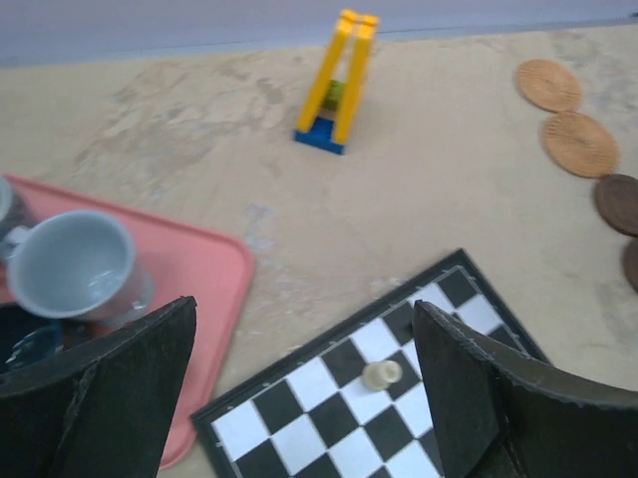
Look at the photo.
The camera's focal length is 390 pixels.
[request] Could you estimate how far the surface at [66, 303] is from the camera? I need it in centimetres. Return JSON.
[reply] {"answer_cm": 31.1}
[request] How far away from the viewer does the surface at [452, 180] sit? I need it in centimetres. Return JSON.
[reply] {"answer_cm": 48.1}
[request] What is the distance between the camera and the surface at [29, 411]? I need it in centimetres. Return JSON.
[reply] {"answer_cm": 6.3}
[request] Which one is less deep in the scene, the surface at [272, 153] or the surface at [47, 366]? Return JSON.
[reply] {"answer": "surface at [47, 366]"}
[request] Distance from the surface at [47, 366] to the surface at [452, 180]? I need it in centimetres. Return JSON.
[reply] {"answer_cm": 46.6}
